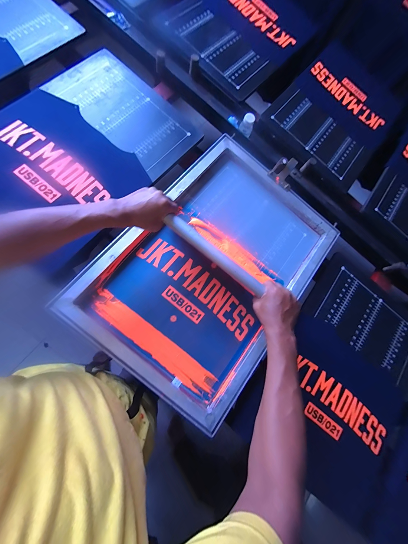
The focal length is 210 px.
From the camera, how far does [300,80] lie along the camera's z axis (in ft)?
2.579

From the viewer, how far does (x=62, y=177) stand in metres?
0.544

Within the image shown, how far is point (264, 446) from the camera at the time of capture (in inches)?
12.32

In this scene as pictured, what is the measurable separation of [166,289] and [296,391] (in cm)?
34.9

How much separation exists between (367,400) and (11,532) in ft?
2.459

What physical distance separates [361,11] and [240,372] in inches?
69.79

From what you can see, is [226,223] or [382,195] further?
[382,195]

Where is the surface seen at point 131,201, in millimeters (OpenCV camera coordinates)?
(-139, -135, 407)

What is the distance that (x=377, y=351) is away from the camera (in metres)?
0.635

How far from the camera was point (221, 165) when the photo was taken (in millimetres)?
660

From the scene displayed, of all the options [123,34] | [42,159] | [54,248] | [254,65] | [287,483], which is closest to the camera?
[287,483]

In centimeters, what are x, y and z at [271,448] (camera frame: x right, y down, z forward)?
(9.6, 25.1, 30.3)

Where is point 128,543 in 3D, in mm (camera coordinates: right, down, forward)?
(-68, 246, 194)

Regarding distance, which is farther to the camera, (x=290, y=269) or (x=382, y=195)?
(x=382, y=195)

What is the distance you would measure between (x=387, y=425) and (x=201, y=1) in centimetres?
147.8

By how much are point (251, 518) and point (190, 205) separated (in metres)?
0.598

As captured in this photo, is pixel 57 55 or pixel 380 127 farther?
pixel 380 127

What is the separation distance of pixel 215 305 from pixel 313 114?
30.59 inches

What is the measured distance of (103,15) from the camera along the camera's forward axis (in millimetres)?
645

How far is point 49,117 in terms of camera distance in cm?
56.3

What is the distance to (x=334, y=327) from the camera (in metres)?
0.615

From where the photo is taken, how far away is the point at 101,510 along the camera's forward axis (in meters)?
0.200

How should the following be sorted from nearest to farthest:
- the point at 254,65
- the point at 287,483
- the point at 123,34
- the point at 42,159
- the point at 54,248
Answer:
the point at 287,483 → the point at 54,248 → the point at 42,159 → the point at 123,34 → the point at 254,65
